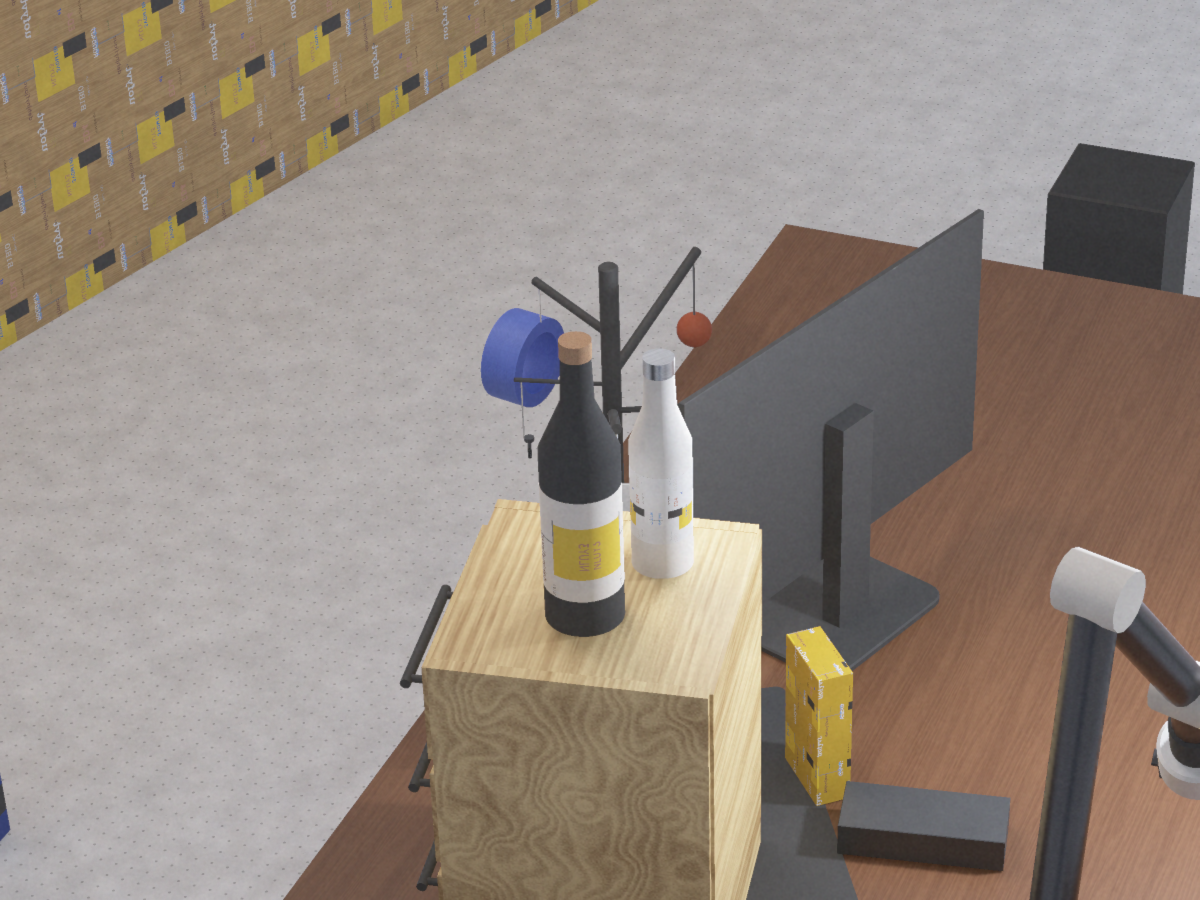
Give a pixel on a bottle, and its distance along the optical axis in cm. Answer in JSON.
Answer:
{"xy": [660, 475], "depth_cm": 277.9}

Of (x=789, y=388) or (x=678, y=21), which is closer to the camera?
(x=789, y=388)

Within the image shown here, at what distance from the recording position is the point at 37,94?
5403 mm

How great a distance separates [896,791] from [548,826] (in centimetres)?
48.0

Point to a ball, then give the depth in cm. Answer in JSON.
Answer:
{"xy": [694, 329], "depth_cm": 353.7}

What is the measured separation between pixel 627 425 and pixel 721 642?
2.519 metres

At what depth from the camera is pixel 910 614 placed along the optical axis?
3.439 metres

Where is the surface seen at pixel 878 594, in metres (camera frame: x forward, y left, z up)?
(3.474, -0.326, -0.169)

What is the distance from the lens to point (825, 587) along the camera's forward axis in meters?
3.407

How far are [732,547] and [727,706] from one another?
174mm

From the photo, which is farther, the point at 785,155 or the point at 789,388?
the point at 785,155

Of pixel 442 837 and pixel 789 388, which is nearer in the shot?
pixel 442 837

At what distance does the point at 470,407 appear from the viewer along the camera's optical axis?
533.0cm

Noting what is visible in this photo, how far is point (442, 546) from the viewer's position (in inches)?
195.70

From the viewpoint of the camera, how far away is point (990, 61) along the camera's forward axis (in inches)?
253.41

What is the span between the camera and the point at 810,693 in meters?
3.113

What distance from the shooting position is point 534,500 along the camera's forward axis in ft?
16.658

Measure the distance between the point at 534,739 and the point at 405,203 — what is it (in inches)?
130.81

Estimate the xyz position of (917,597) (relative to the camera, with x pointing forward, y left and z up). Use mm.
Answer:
(3466, -371, -172)
